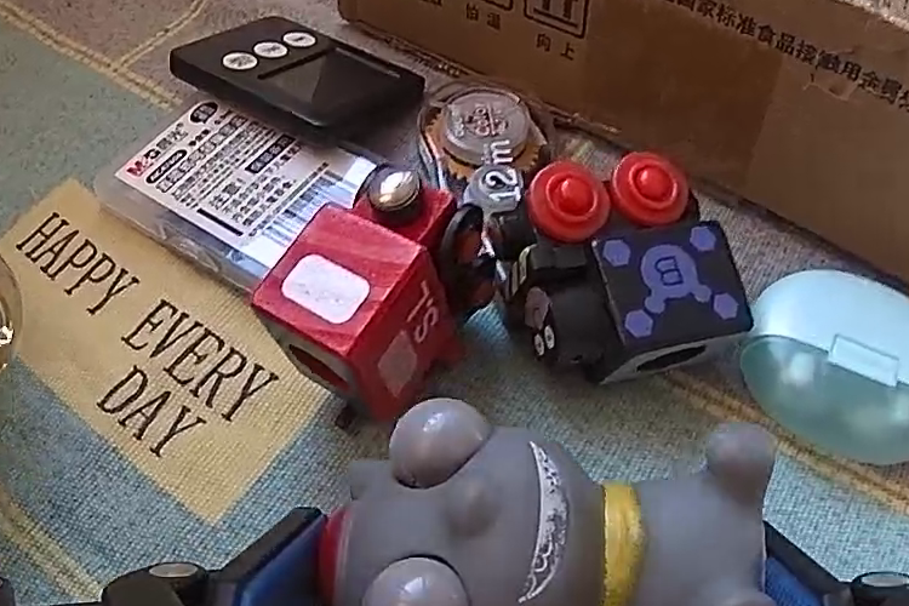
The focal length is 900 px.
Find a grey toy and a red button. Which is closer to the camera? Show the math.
Grey toy: at (479, 571), depth ≈ 11.4 cm
Red button: at (647, 188), depth ≈ 21.3 cm
Depths: 11.4 < 21.3
Closer: grey toy
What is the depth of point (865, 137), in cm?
21.7
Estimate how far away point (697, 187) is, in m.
0.27
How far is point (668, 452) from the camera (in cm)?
21.6
